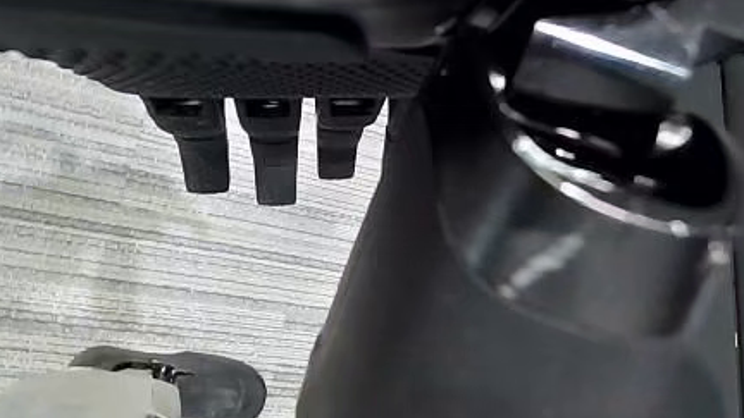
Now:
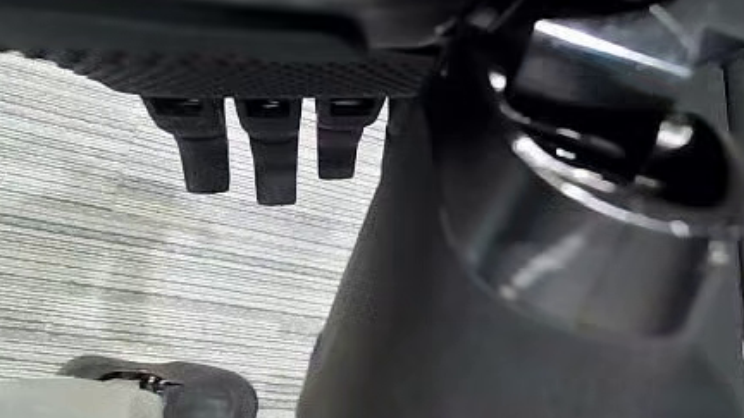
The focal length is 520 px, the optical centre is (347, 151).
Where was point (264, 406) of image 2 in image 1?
[271, 394]
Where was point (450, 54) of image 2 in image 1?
on the gripper
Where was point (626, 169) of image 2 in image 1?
on the gripper
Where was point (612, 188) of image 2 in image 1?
on the gripper
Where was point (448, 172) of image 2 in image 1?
on the gripper
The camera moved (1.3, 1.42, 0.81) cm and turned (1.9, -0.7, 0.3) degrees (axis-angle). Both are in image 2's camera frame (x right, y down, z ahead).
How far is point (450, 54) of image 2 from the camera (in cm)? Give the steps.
In image 1: it moves with the camera, so can't triangulate
Depth ≈ 8.1 cm
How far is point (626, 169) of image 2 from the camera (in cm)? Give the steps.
In image 1: it moves with the camera, so can't triangulate
Depth ≈ 7.9 cm
